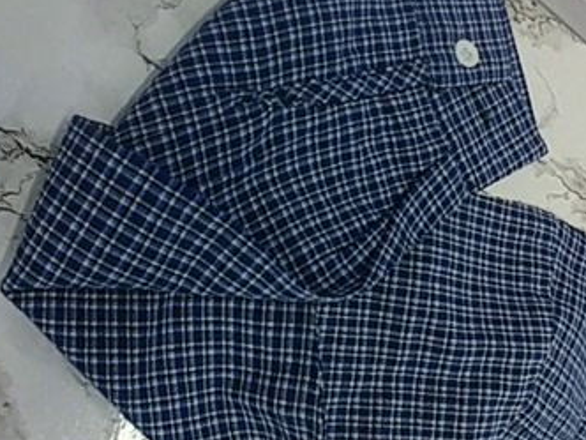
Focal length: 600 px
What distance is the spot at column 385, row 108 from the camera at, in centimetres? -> about 22.5 centimetres
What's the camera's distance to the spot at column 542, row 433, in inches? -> about 9.8 inches
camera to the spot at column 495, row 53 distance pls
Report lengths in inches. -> about 9.6 inches
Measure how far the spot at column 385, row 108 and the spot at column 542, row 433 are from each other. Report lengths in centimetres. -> about 16.6 centimetres
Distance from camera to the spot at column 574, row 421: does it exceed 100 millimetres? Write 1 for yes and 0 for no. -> 1
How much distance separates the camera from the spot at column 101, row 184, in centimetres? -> about 17.1 centimetres
